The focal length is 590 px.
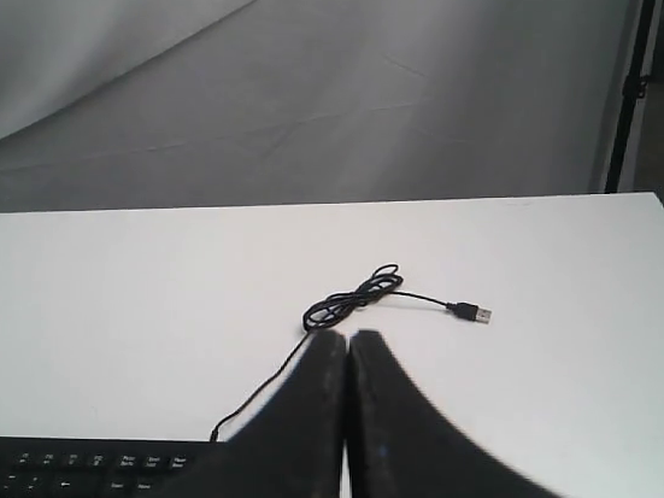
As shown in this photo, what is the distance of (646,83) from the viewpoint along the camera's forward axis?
3.251 feet

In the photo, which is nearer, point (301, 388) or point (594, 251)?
point (301, 388)

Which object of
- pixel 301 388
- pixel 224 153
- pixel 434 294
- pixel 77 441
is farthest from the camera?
pixel 224 153

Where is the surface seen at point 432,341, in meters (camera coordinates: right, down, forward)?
(0.090, 0.083, 0.533)

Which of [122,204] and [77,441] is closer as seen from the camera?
[77,441]

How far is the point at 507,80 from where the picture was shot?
1061mm

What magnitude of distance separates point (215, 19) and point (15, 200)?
0.620 m

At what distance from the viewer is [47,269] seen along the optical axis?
678 millimetres

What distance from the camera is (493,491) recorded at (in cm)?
6.2

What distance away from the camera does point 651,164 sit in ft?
6.307

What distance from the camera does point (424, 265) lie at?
2.025 ft

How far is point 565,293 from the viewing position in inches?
22.22

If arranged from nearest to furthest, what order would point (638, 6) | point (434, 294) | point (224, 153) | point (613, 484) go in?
1. point (613, 484)
2. point (434, 294)
3. point (638, 6)
4. point (224, 153)

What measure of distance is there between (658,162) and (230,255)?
68.92 inches

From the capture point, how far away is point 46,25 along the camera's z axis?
3.421ft

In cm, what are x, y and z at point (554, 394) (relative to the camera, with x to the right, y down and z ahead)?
(17.7, 11.6, 47.6)

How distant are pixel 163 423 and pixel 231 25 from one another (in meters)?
0.758

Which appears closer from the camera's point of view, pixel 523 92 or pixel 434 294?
pixel 434 294

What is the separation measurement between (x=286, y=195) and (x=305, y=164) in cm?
8.8

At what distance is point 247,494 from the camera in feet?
0.196

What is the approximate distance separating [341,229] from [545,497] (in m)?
0.623

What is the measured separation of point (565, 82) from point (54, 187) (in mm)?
1035

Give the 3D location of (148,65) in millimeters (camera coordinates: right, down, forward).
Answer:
(-333, -334, 1085)
